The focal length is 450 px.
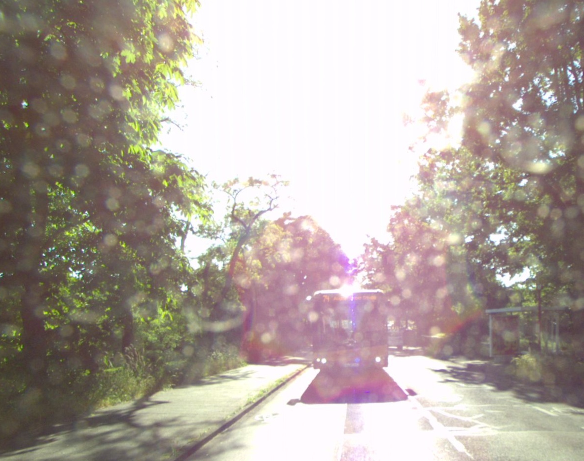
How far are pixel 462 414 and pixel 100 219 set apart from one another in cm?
715

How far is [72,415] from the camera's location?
820 cm

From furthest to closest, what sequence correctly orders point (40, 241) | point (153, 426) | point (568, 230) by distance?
point (568, 230), point (40, 241), point (153, 426)

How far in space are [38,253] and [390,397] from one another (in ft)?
27.9

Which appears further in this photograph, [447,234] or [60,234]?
[447,234]

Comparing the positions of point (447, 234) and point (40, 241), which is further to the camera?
point (447, 234)

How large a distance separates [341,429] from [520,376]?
8.17m

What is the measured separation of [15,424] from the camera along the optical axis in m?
6.88

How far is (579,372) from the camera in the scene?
10.7 m

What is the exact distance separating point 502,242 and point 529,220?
2291mm

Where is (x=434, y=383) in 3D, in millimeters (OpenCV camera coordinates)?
(4385, 4587, 12712)

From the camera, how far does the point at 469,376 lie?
47.5ft

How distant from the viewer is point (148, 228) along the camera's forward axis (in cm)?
858

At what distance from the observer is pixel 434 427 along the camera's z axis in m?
6.83

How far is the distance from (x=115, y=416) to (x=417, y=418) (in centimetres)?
580

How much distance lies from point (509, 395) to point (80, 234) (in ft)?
38.6

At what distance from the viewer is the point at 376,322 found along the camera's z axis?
51.6 feet

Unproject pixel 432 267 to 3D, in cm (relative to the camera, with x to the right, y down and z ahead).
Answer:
(838, 208, 2589)

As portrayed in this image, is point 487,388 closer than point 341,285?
Yes

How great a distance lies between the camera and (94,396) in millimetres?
9951

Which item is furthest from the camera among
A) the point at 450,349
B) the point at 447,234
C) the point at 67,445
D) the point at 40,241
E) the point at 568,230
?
the point at 447,234

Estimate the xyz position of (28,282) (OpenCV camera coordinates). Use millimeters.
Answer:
(-5255, 1157, 10000)

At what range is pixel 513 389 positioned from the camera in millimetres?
11110
